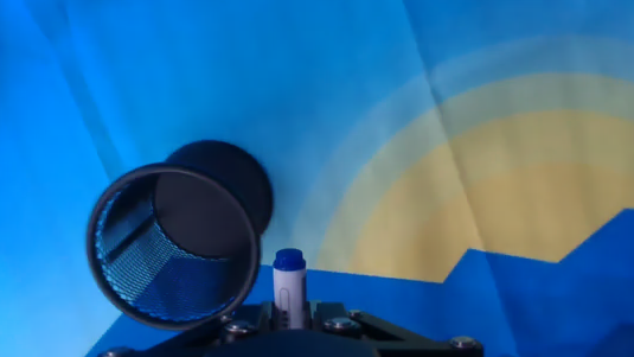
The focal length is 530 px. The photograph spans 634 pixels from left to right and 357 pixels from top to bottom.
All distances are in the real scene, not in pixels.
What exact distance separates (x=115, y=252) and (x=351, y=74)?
0.585ft

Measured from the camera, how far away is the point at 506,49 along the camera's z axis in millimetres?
337

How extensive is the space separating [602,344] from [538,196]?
0.12 meters

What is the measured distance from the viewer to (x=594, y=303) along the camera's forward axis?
37.3 cm

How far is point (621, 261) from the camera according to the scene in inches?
14.43

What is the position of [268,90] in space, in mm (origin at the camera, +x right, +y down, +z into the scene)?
(-32, -57, 347)

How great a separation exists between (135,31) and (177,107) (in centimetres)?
5.5

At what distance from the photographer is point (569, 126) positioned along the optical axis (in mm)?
347

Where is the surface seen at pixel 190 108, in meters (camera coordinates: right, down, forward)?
(-0.084, -0.046, 0.350)

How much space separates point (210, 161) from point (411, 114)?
13.3 cm

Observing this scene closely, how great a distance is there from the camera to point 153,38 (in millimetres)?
341

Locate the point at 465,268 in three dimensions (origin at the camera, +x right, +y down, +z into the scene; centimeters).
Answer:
(10.1, 6.1, 37.0)

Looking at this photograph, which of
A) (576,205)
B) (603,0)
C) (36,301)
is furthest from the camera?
(36,301)

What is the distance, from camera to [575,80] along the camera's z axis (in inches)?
13.42

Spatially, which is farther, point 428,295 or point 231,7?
point 428,295

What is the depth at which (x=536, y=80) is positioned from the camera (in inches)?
13.44

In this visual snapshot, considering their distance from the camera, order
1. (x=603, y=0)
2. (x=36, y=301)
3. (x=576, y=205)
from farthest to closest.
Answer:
1. (x=36, y=301)
2. (x=576, y=205)
3. (x=603, y=0)

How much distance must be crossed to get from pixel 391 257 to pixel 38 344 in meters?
0.26

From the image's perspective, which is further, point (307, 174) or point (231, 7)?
point (307, 174)

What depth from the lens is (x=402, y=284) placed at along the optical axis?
0.37 metres

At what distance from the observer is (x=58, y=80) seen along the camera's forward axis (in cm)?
34.8

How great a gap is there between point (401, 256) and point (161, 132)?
18.3 cm

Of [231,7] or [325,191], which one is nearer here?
[231,7]
